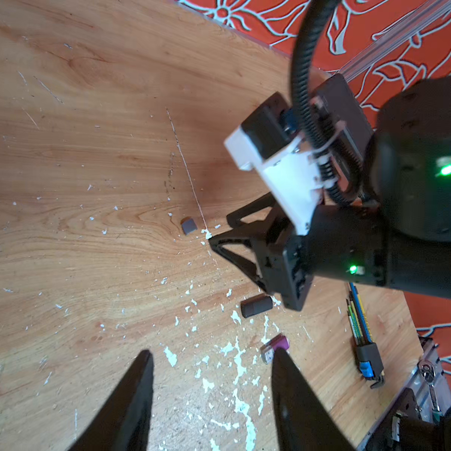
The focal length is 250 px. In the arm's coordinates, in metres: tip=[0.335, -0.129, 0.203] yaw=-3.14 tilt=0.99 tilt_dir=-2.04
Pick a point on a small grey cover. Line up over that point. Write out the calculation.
Small grey cover: at (189, 226)
Where the gripper would land: (102, 339)
Gap right in the picture ≈ 0.085 m
Gap up in the picture ≈ 0.121 m
Picture right, in the arm's axes = (cos(yaw), sin(yaw)) = (cos(-3.14), sin(-3.14)) = (-1.000, -0.002)
Picture up, in the arm's axes = (-sin(yaw), cos(yaw)) = (0.002, -1.000)
Move = gap right * picture right + gap up * picture up = 0.085 * (-1.000, -0.002) + 0.121 * (0.002, -1.000) = (-0.085, -0.121) m
Goal = tip + move = (0.335, -0.129) + (-0.085, -0.121) = (0.250, -0.250) m
Length of the move = sqrt((-0.085)^2 + (-0.121)^2) = 0.148 m
Lined up to begin with (within 0.02 m)? 0.148 >= 0.02, so no
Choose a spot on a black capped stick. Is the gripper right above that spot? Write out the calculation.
Black capped stick: at (256, 306)
Where the gripper would land: (102, 339)
Gap right in the picture ≈ 0.192 m
Gap up in the picture ≈ 0.034 m
Picture right, in the arm's axes = (cos(yaw), sin(yaw)) = (cos(-3.14), sin(-3.14)) = (-1.000, -0.002)
Picture up, in the arm's axes = (-sin(yaw), cos(yaw)) = (0.002, -1.000)
Move = gap right * picture right + gap up * picture up = 0.192 * (-1.000, -0.002) + 0.034 * (0.002, -1.000) = (-0.192, -0.034) m
Goal = tip + move = (0.335, -0.129) + (-0.192, -0.034) = (0.143, -0.163) m
Length of the move = sqrt((-0.192)^2 + (-0.034)^2) = 0.195 m
Lined up (within 0.02 m)? 0.195 >= 0.02, so no
